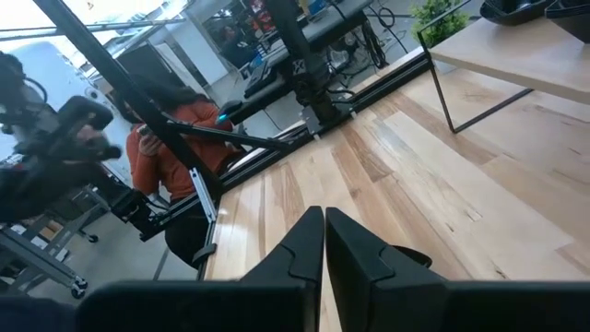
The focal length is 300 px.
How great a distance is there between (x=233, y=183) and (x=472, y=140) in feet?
1.848

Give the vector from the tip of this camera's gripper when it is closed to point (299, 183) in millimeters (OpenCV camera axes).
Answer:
(-3, 17, 531)

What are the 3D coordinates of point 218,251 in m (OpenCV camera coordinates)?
(-0.153, 0.168, 0.601)

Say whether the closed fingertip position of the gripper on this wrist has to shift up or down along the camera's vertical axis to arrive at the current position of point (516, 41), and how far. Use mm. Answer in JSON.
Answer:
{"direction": "up", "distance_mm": 154}

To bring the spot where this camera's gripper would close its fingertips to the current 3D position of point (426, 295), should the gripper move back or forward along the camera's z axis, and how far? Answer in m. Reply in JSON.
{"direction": "back", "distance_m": 0.069}

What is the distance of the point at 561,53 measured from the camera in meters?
0.264

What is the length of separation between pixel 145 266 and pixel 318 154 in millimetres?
2337

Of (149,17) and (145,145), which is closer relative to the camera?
(145,145)

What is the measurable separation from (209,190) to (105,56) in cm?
37.3

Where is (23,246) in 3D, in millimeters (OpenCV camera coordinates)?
(-2412, 705, 2658)

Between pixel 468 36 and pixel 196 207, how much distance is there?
704 mm

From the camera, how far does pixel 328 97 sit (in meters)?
0.739

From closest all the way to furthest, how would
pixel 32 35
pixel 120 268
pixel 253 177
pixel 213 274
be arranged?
pixel 213 274 < pixel 253 177 < pixel 120 268 < pixel 32 35

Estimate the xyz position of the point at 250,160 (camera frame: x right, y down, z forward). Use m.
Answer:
(-0.122, -0.017, 0.816)

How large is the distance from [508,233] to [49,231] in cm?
428.1

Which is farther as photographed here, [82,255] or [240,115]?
[82,255]

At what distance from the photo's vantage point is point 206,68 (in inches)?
171.62

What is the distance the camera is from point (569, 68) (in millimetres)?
243

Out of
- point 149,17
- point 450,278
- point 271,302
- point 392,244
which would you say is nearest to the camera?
point 271,302

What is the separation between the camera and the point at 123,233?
3.360 metres

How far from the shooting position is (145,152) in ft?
3.670

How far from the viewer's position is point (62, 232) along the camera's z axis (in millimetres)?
3416

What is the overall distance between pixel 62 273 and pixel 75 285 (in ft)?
0.549

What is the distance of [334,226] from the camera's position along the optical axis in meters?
0.089

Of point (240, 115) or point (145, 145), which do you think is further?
point (240, 115)

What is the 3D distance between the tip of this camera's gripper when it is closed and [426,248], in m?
0.299

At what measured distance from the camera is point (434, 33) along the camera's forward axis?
0.612 m
